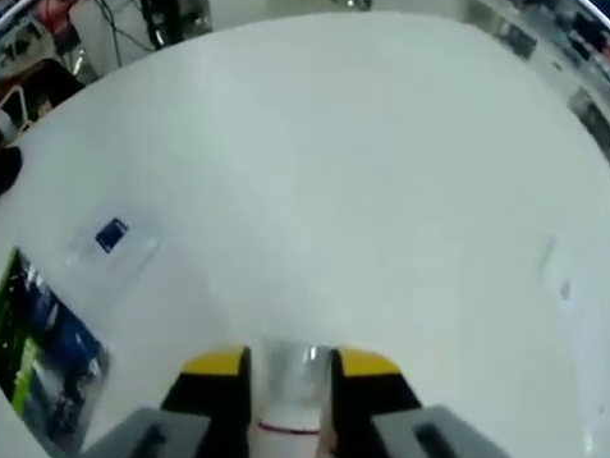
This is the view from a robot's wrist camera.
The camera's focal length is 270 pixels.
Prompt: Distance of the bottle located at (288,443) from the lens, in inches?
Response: ~4.2 in

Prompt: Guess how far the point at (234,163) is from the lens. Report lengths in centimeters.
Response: ~17.8 cm

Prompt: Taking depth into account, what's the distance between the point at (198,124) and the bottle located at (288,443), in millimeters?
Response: ~228 mm

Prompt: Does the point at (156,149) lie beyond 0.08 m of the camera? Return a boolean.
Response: true

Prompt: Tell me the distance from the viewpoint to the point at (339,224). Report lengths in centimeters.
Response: ~16.4 cm

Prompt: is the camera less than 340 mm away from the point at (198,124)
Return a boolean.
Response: true

